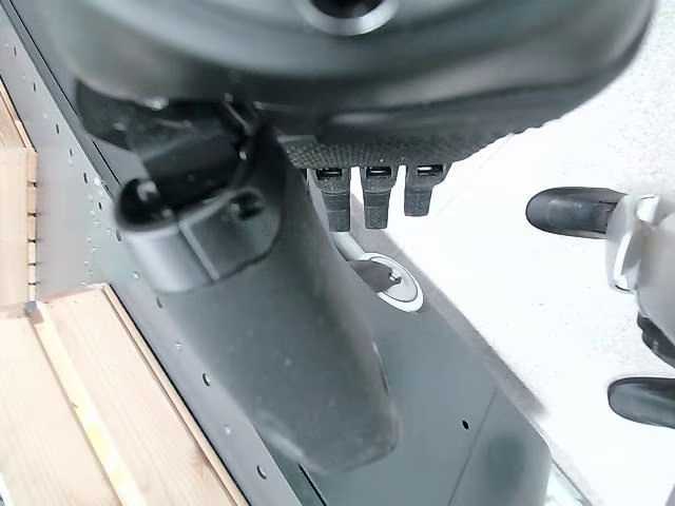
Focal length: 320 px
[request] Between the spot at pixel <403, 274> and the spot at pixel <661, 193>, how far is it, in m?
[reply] 0.358
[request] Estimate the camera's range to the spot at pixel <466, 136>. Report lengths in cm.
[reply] 6.5
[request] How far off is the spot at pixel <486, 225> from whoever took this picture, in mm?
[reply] 508
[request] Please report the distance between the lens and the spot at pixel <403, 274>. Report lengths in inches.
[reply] 23.3
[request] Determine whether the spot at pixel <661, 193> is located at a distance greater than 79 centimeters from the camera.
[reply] no
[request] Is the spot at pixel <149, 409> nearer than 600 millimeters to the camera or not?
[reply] yes
